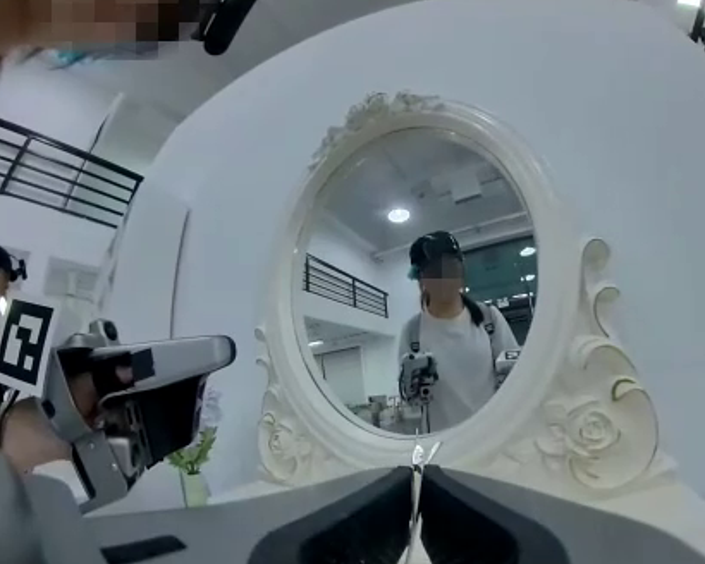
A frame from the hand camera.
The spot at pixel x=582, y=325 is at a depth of 220 mm.
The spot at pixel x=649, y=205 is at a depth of 213 mm.
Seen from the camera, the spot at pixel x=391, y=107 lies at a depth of 491 mm.
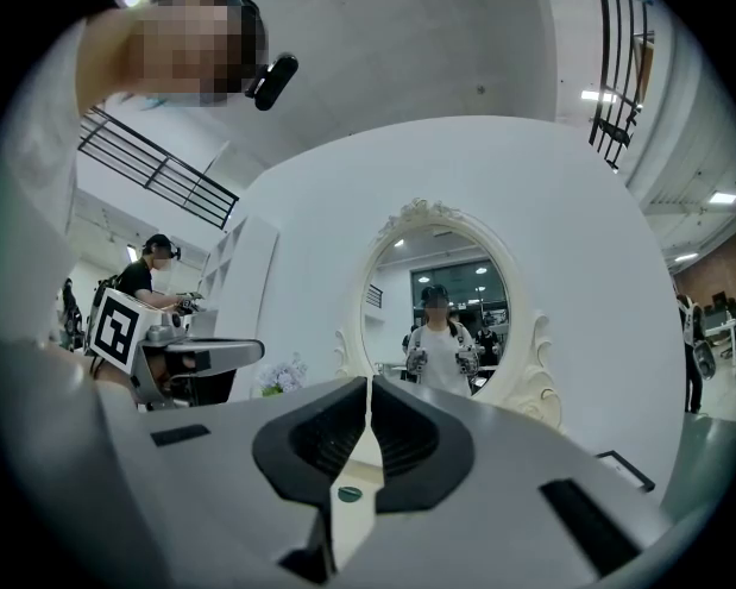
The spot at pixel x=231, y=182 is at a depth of 3067 mm.
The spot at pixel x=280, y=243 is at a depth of 1128 mm.
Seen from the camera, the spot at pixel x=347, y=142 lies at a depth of 1157 mm.
